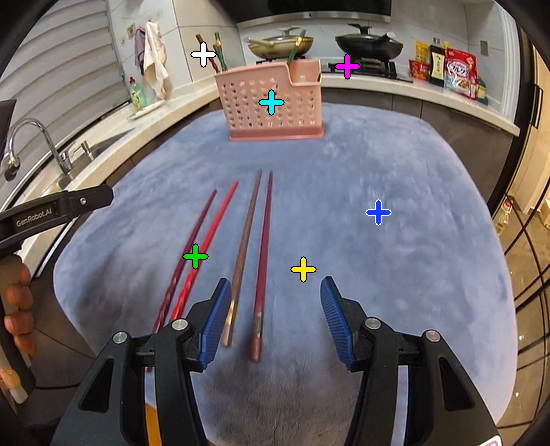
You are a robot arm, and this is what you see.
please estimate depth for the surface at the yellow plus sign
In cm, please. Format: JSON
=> {"estimate_cm": 19.0}
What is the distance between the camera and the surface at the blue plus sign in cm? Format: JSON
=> {"estimate_cm": 22.1}
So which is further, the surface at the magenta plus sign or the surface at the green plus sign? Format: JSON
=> {"estimate": "surface at the magenta plus sign"}
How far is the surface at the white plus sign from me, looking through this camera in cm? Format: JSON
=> {"estimate_cm": 71.7}
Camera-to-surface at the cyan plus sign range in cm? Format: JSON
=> {"estimate_cm": 31.8}
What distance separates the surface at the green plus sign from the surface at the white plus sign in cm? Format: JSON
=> {"estimate_cm": 104.6}
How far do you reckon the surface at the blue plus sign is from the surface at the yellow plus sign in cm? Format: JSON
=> {"estimate_cm": 11.0}
